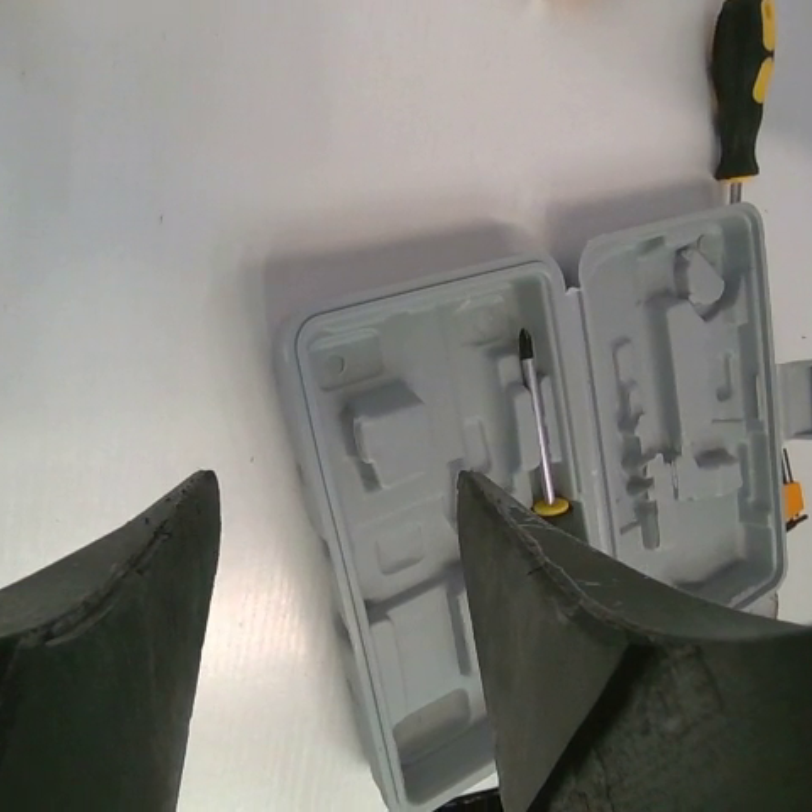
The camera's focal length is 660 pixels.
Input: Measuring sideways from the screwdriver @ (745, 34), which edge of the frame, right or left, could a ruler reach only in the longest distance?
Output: left
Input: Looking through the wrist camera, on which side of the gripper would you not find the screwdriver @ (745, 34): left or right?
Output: left
